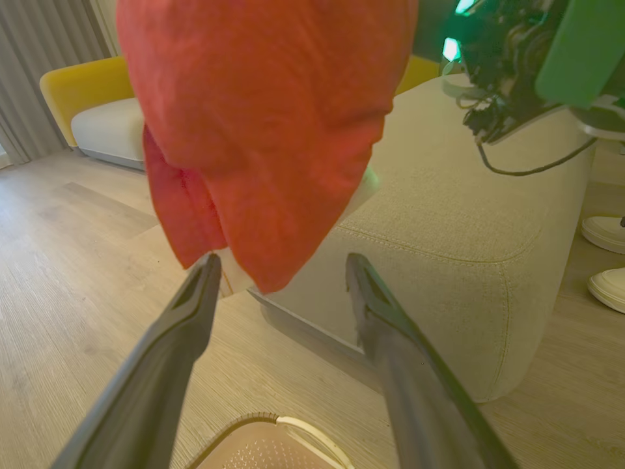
**Question:** What's the spatial distance between the point at <247, 408> and the seat seen at <463, 215>? In cm, please. Tell me briefly.
**Answer:** My estimate is 51.2 centimeters.

**Question:** What's the spatial distance between the point at <568, 372> and the point at <79, 118>? In cm, please. Tell me briefly.
**Answer:** My estimate is 283.0 centimeters.

**Question:** What's the spatial distance between the point at <40, 398> and the point at <28, 52>? In cm, please. Tell me briefly.
**Answer:** My estimate is 335.6 centimeters.

**Question:** What's the spatial distance between the point at <111, 89> and the point at <437, 139>? In cm, please. Tell me briefly.
**Answer:** My estimate is 276.8 centimeters.

**Question:** How far is the seat seen at <463, 215> from where the picture was taken? In cm, please. Tell me briefly.
**Answer:** The depth is 41.3 centimeters.

**Question:** which of the point at <28, 52> and the point at <568, 372> does the camera see from farther away
Tell me briefly.
**Answer:** The point at <28, 52> is more distant.

**Question:** Out of the point at <79, 118> and the point at <247, 408>, which one is the farther away? Tell me briefly.
**Answer:** The point at <79, 118> sits farther back.

